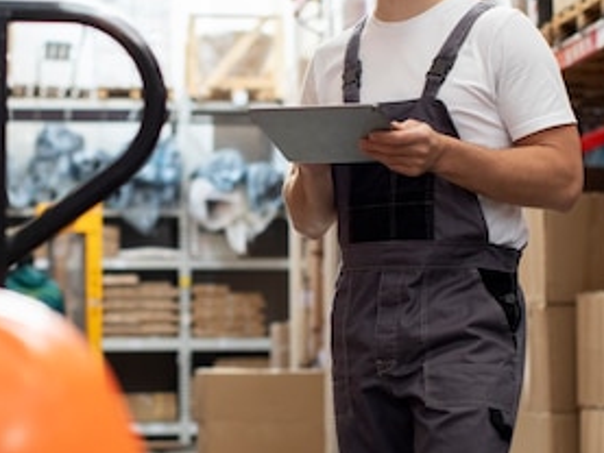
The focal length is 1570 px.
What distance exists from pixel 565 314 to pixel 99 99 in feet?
30.6

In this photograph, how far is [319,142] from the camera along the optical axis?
120 inches

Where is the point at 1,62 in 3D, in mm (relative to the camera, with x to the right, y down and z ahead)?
(-363, -199, 1884)

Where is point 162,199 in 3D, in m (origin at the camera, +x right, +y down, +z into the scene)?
(-1.44, -0.28, 16.15)

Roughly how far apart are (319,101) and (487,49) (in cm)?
43

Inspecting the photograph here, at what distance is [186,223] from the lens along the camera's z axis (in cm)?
1622

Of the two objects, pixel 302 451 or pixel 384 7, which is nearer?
pixel 384 7

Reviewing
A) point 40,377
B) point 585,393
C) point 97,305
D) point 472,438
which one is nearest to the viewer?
point 40,377

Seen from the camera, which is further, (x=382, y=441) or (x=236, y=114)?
(x=236, y=114)

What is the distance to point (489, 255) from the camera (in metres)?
3.08

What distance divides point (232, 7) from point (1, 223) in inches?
687

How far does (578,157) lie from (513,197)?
18cm

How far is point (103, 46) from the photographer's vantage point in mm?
16296

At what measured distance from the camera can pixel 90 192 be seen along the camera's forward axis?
2010mm

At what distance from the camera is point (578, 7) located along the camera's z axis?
7365 mm

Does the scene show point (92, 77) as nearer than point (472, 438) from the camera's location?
No

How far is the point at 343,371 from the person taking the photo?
3.14 m

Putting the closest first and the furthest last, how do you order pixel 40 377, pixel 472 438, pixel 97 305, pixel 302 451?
pixel 40 377 → pixel 472 438 → pixel 302 451 → pixel 97 305

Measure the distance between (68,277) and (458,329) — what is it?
42.6ft

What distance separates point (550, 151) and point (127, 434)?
77.6 inches

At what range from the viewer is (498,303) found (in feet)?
10.0

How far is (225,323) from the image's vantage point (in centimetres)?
1621

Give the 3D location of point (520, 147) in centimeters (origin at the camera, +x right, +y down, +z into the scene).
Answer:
(43, -16, 312)
